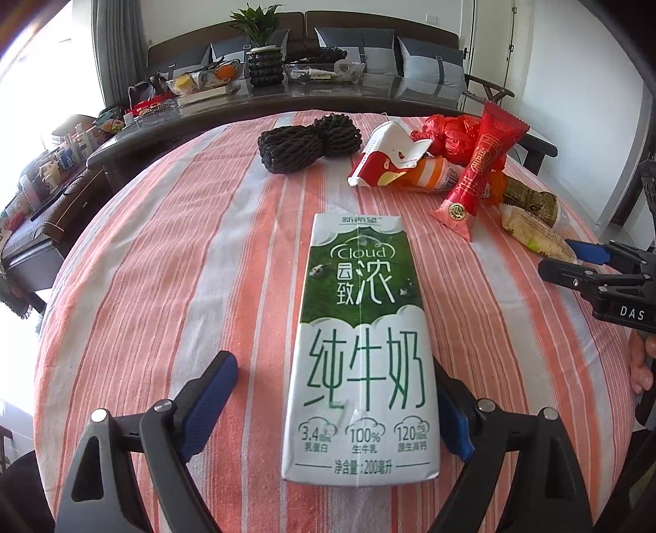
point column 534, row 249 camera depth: 0.164 metres
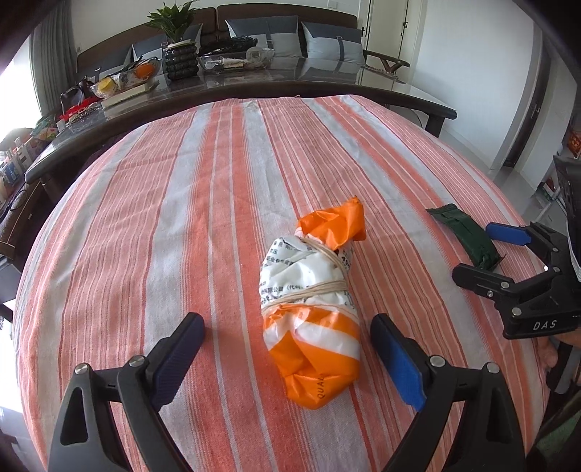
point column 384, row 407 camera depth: 0.089 metres
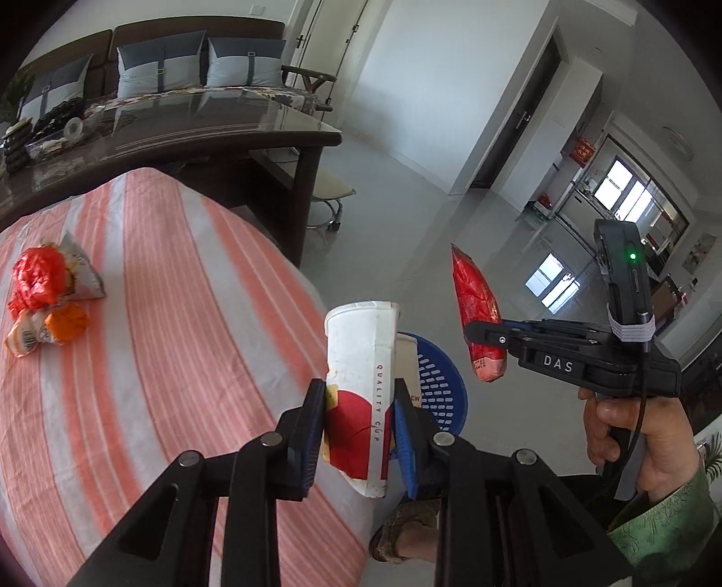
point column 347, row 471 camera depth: 0.095 metres
